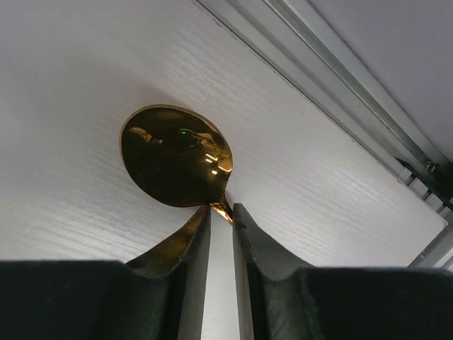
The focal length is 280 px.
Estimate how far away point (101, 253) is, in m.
0.144
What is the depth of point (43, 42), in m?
0.101
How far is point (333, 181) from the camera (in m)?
0.169
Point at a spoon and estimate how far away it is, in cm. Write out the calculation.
Location: (177, 155)
Edge pixels: (120, 140), (230, 172)
Size in pixels = √((230 − 120)² + (172 − 140)²) = 115 px
Actual size ≈ 5.3 cm
Depth = focal length × actual size / size in pixels = 280 × 5.3 / 115 = 12.9 cm
